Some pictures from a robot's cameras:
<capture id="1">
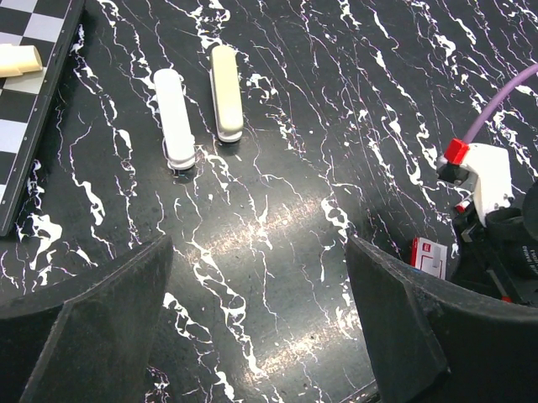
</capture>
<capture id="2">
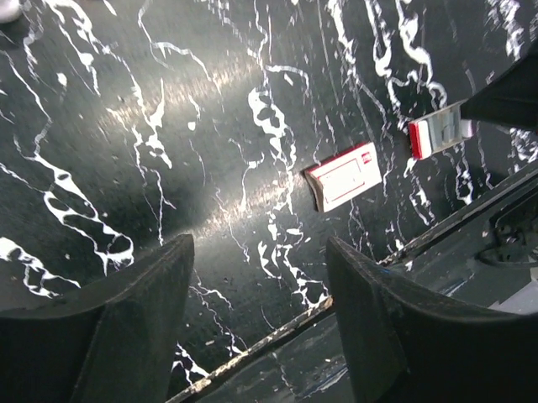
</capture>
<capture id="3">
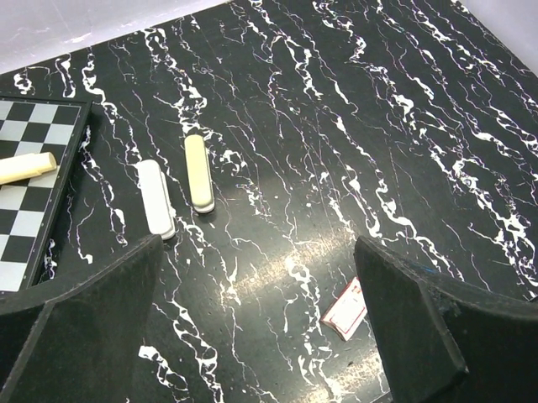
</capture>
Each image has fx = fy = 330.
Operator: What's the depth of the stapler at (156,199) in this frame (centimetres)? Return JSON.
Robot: {"value_cm": 43.5}
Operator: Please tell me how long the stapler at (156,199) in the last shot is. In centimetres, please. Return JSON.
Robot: {"value_cm": 11.1}
